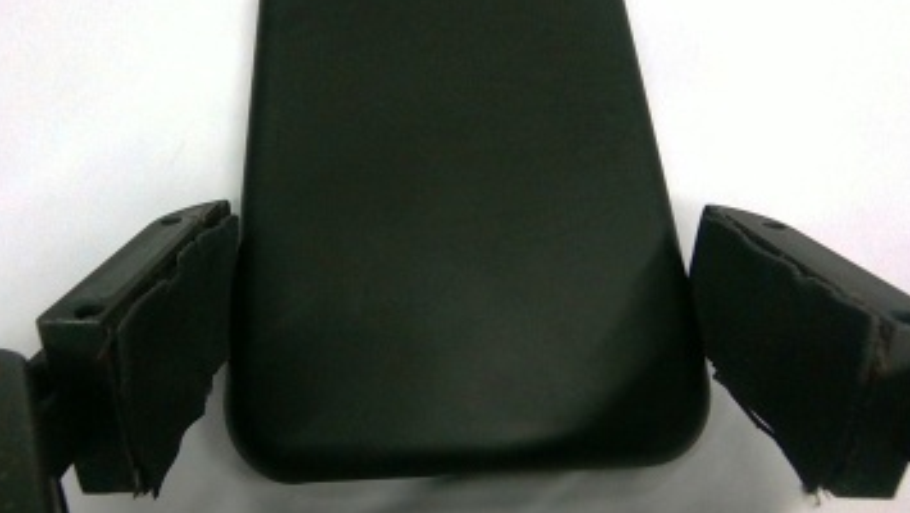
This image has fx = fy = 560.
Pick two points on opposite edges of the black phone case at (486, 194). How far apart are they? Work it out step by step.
Real span ≈ 7.3 cm
Opposite edges: (244, 194), (665, 194)
Span in the image = 665 - 244 = 421 px
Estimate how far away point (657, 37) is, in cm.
12.1
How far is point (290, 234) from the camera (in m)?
0.095
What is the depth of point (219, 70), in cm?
12.1
